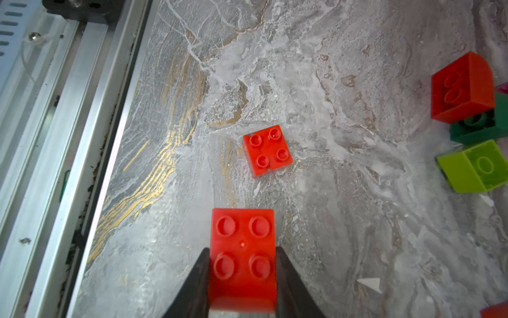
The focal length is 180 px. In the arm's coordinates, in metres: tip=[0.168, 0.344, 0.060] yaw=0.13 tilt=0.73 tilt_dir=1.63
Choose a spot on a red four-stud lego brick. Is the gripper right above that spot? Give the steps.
Red four-stud lego brick: pixel (242, 248)
Going straight down, the gripper lands at: (245, 258)
Offset right in the image ~ -0.002 m
Offset up in the image ~ 0.006 m
Image right, in the arm's axes = (cos(yaw), sin(yaw)) = (cos(0.13), sin(0.13)) = (0.992, 0.130)
Image up, in the arm's axes = (-sin(yaw), cos(yaw)) = (-0.130, 0.992)
Move = offset right * image right + offset up * image up = -0.002 * (0.992, 0.130) + 0.006 * (-0.130, 0.992) = (-0.003, 0.006) m
New position = tip + move = (0.168, 0.344) + (-0.003, 0.006) = (0.165, 0.350) m
Distance to move = sqrt((-0.003)**2 + 0.006**2) = 0.007 m
Lined up (within 0.02 m)? 0.007 < 0.02, so yes
